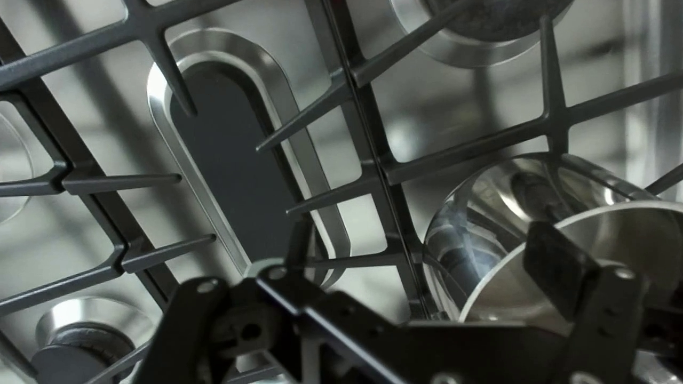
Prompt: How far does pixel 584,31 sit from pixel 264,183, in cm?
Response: That's roughly 31.5 cm.

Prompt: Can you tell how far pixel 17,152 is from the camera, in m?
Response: 0.335 m, roughly.

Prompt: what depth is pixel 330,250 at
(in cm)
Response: Pixel 330,250 sits about 38.9 cm away.

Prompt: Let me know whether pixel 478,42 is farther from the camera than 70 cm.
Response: No

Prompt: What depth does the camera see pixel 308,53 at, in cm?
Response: 32.0 cm.

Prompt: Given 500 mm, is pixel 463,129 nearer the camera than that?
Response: Yes

